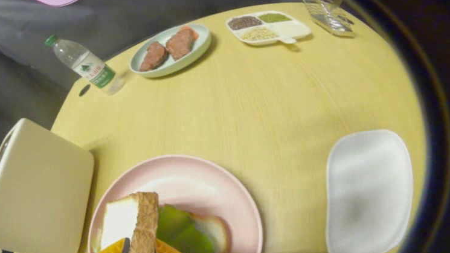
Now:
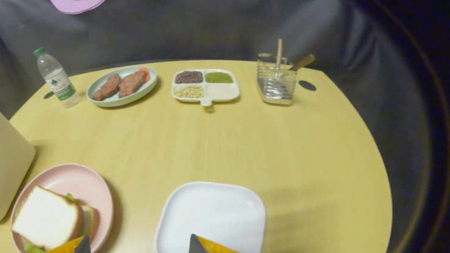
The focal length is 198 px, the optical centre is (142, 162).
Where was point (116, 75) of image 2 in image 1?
[155, 43]
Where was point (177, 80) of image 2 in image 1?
[233, 27]
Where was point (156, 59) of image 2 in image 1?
[189, 19]
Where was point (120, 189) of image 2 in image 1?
[243, 172]
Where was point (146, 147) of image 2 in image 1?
[252, 107]
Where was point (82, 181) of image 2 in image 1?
[179, 178]
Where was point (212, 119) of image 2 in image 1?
[305, 57]
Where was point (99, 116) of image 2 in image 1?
[162, 89]
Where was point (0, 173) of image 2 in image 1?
[54, 195]
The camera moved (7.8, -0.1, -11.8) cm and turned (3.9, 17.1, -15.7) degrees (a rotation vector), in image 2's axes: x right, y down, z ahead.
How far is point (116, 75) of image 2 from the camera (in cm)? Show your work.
Same point in image 1: (155, 43)
Lens distortion: too large to triangulate
Depth ≈ 56.4 cm
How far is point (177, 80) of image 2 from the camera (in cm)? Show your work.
Same point in image 1: (233, 27)
Lens distortion: too large to triangulate
Depth ≈ 46.1 cm
